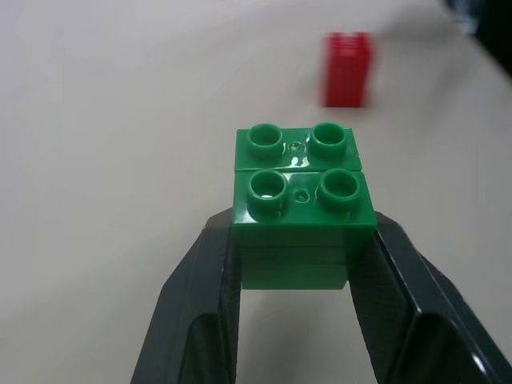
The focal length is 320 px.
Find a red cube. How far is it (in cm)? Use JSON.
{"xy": [349, 50], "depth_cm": 20.8}
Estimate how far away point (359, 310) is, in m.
0.08
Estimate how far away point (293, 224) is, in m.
0.07
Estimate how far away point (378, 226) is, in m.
0.08
